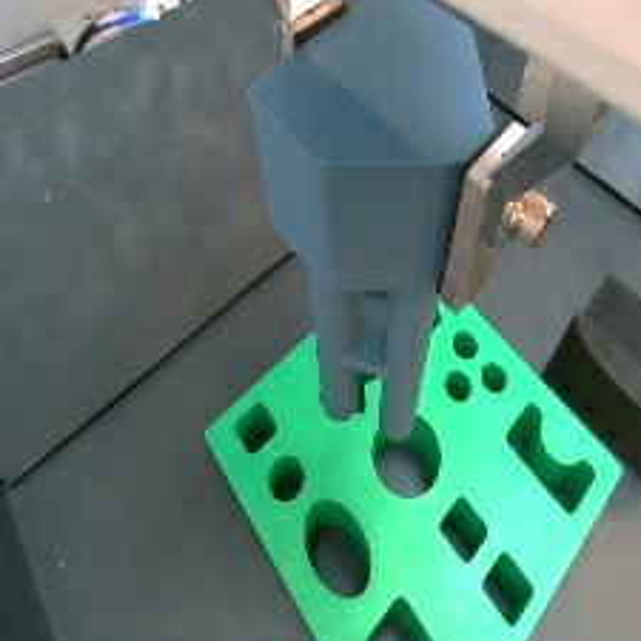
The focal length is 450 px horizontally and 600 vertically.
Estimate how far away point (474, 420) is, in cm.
35.2
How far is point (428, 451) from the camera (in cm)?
36.7
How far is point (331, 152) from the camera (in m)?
0.121
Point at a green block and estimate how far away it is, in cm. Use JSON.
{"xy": [468, 565], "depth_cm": 30.3}
